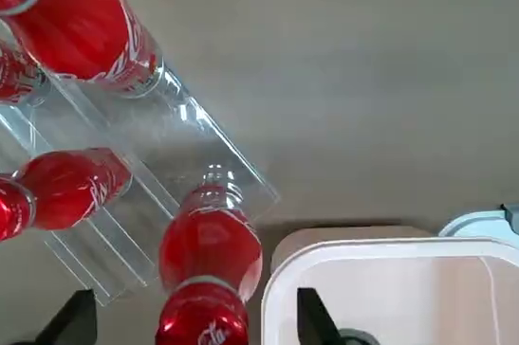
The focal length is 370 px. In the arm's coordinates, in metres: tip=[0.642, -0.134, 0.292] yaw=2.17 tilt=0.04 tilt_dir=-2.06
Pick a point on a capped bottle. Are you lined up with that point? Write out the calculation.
Capped bottle: pixel (210, 316)
Where the gripper would land: (199, 293)
Offset right in the image: about 0.007 m
Offset up in the image: about 0.014 m, after correcting for the viewing angle (in raw pixels, the point is below the landing spot)
Image right, in the arm's axes = (cos(yaw), sin(yaw)) = (cos(2.17), sin(2.17)) = (-0.564, 0.826)
Image up, in the arm's axes = (-sin(yaw), cos(yaw)) = (-0.826, -0.564)
Move = offset right * image right + offset up * image up = 0.007 * (-0.564, 0.826) + 0.014 * (-0.826, -0.564) = (-0.016, -0.002) m
New position = tip + move = (0.642, -0.134) + (-0.016, -0.002) = (0.626, -0.136) m
Distance to move = sqrt((-0.016)^2 + (-0.002)^2) = 0.016 m
Lined up (within 0.02 m)? 0.016 < 0.02, so yes
